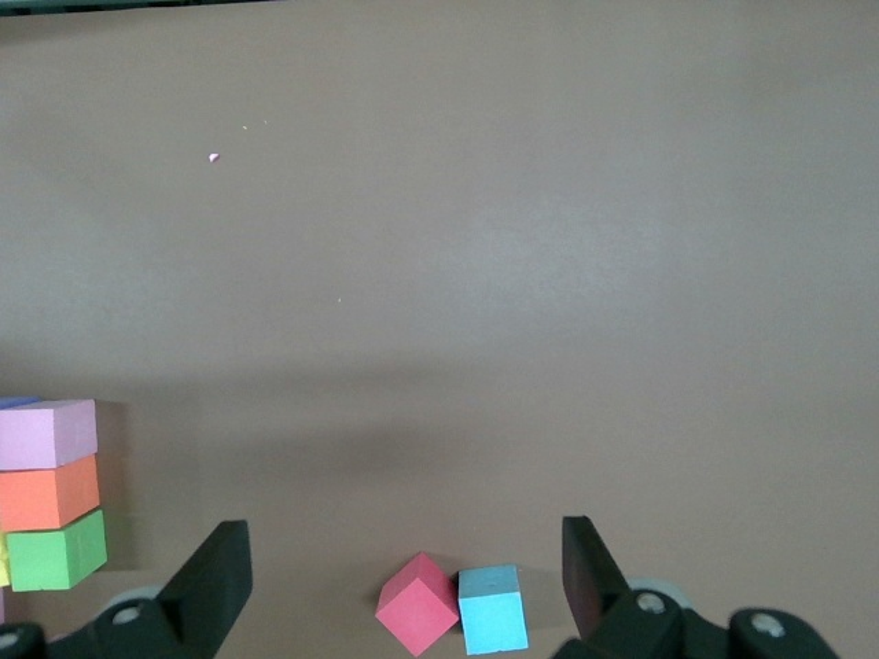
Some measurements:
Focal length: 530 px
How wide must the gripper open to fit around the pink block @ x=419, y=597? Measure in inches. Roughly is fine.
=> around 3in
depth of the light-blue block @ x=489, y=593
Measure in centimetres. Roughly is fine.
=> around 53cm
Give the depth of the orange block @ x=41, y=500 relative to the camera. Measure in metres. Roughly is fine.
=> around 0.52m
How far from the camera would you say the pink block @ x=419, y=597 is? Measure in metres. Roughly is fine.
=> around 0.52m
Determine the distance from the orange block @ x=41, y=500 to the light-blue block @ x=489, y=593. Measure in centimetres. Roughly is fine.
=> around 45cm
